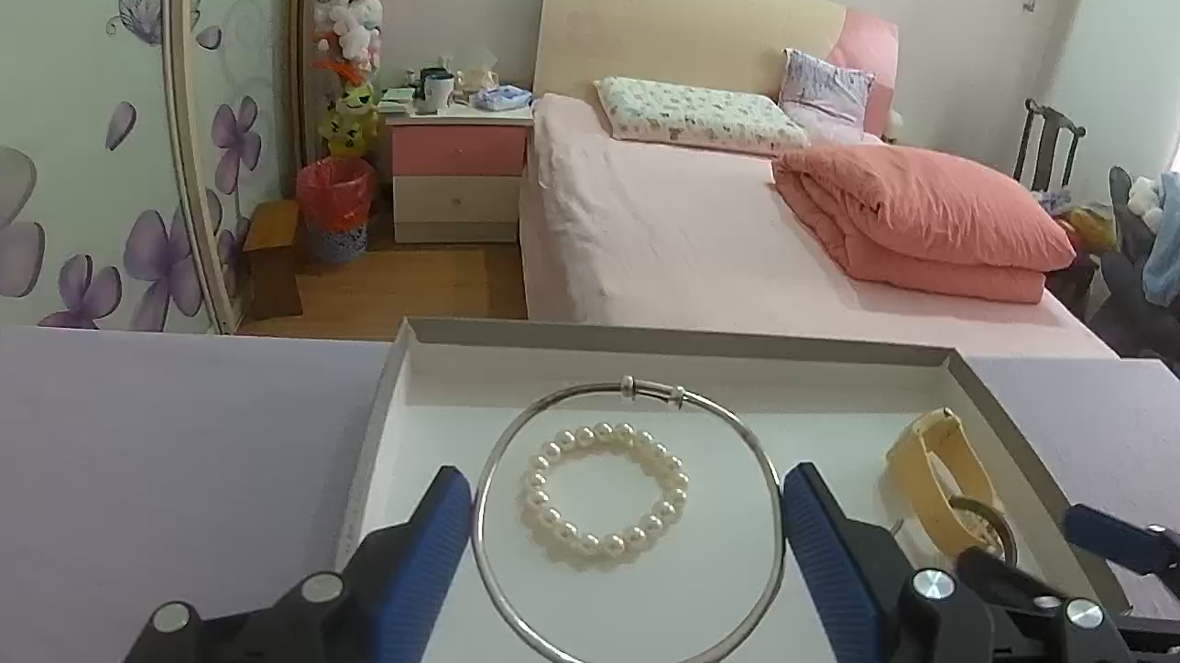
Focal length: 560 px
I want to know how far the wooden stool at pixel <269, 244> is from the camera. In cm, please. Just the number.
128.3
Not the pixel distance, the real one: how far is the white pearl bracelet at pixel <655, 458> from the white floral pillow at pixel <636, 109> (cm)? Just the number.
152.3
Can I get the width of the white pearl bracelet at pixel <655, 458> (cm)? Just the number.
6.3
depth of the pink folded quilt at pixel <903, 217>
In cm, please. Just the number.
102.6
